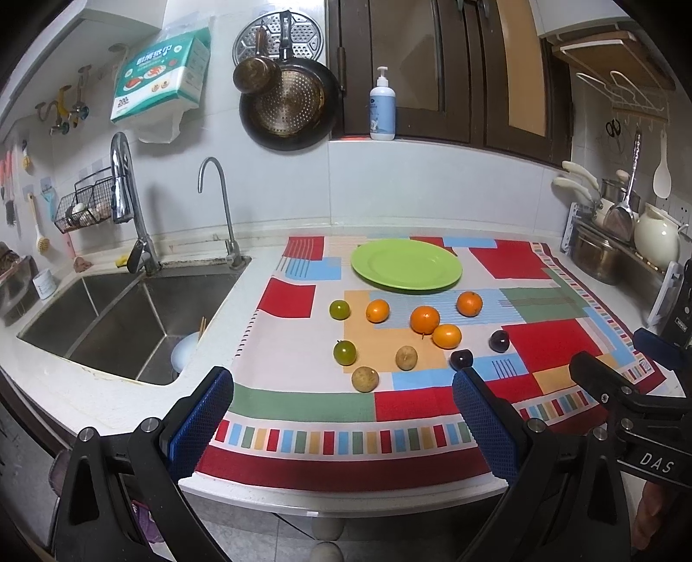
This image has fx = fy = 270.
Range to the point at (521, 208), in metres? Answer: The depth is 0.592 metres.
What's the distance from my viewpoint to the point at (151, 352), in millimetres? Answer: Somewhere near 584 millimetres.
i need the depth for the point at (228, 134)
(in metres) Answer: Approximately 0.507 metres.
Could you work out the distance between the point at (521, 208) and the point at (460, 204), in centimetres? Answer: Around 20.0 centimetres.
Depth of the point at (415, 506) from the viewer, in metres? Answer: About 0.163 metres from the camera.
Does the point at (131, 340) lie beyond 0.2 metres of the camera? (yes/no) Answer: Yes
